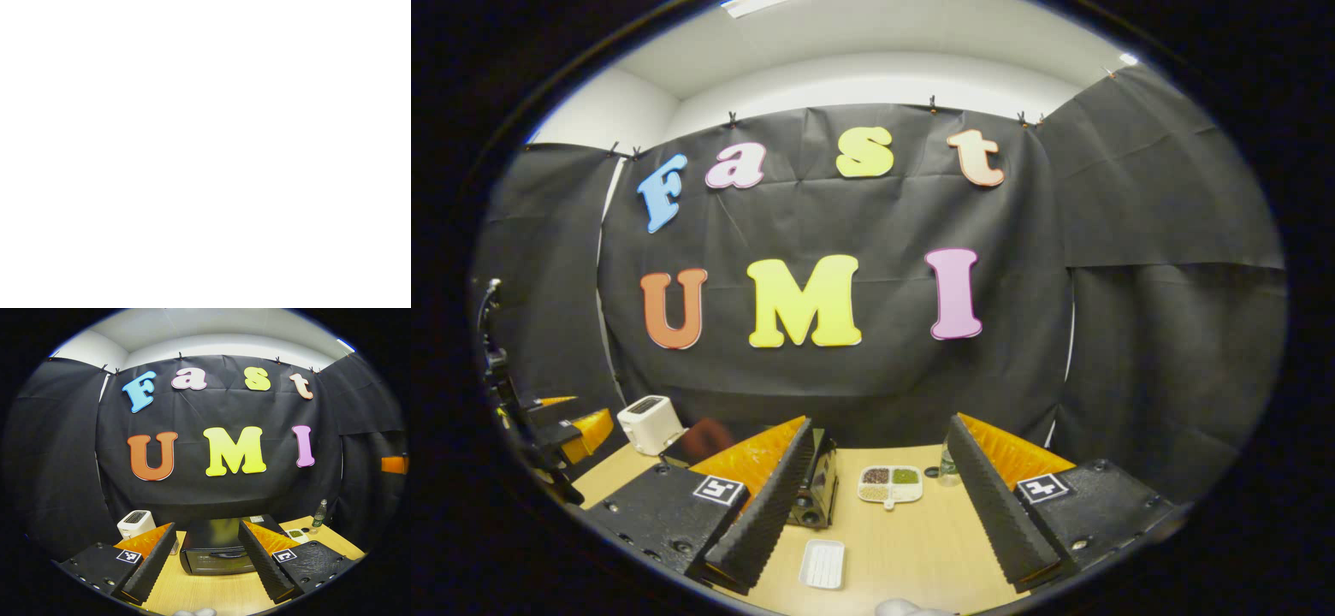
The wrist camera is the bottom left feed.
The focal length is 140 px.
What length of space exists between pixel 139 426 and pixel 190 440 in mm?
317

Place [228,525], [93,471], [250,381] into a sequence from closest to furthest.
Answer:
[228,525] → [93,471] → [250,381]

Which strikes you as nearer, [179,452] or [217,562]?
[217,562]

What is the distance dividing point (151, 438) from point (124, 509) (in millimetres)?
514

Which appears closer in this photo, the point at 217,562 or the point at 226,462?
the point at 217,562

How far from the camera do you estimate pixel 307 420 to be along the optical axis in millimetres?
650

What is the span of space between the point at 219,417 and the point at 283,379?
63.0cm

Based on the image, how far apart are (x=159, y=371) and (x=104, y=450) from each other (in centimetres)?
68.5

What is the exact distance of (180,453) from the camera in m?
0.676

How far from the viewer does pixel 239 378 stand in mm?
690

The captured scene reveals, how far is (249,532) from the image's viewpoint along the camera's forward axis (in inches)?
4.24

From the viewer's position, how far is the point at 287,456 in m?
0.649

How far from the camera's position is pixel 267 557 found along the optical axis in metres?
0.063

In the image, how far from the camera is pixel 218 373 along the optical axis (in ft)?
2.276

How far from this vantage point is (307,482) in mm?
644

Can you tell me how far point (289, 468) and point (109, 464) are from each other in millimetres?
1020

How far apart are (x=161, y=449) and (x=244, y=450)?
0.422 m

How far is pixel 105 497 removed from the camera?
0.644 m

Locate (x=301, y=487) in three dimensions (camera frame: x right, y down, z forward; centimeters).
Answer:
(55.7, 16.6, 64.6)

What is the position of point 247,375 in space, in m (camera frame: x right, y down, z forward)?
(0.266, -0.644, 0.690)

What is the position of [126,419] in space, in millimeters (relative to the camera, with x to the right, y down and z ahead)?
(-474, -294, 683)

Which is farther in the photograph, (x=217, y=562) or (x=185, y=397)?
(x=185, y=397)

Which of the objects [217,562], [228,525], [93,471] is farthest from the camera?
[93,471]
